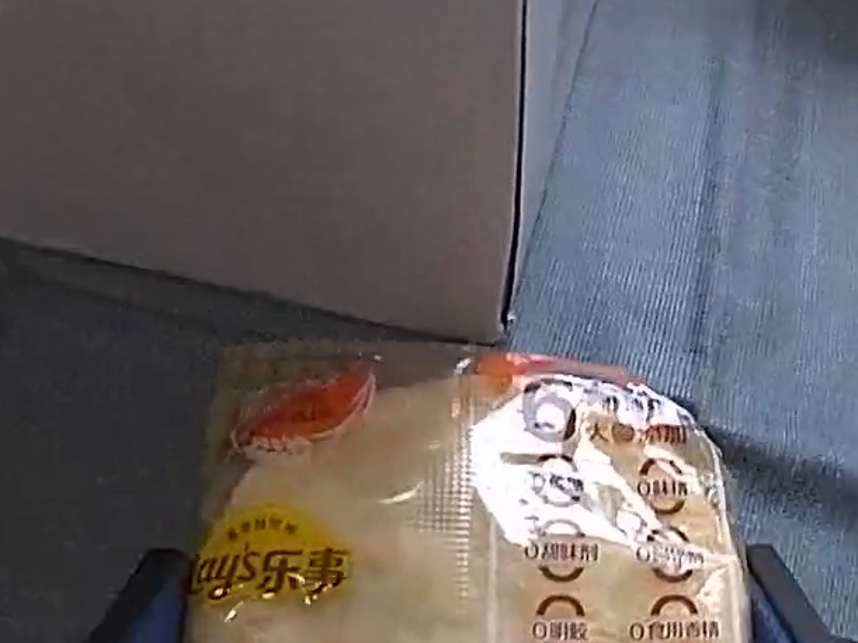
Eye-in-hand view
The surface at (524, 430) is 21 millimeters above the table.
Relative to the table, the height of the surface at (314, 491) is 19 millimeters.
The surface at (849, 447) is 0 millimeters above the table.
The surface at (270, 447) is 16 millimeters above the table.
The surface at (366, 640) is 19 millimeters above the table.
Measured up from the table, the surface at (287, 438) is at 17 millimeters.
